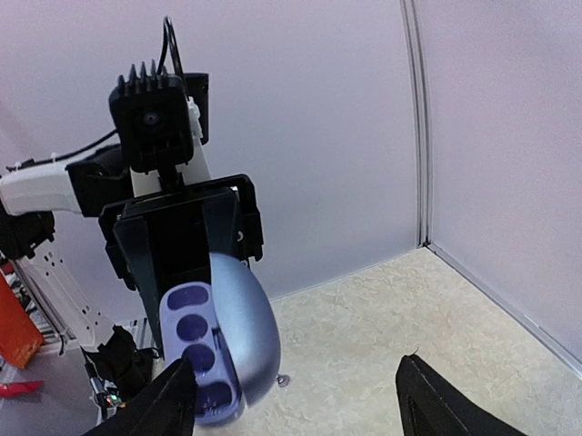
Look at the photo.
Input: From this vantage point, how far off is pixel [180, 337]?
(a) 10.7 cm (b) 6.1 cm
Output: a
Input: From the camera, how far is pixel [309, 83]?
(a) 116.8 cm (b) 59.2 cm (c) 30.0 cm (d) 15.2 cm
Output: b
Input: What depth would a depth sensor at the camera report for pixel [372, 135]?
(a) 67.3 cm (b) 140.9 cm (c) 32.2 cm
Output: a
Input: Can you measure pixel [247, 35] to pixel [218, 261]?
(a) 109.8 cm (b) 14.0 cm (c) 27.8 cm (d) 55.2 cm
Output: d
